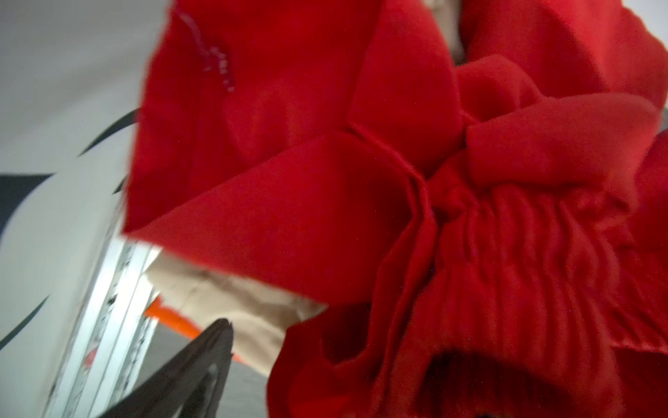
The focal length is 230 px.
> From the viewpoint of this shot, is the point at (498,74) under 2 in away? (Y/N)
N.
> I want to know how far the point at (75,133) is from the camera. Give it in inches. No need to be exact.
5 in.
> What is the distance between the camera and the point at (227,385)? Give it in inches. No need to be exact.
7 in.
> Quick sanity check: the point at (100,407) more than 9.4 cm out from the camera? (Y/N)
Y.
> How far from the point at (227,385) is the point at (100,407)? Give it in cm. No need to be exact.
9 cm.
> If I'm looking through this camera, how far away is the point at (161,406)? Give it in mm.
61 mm.
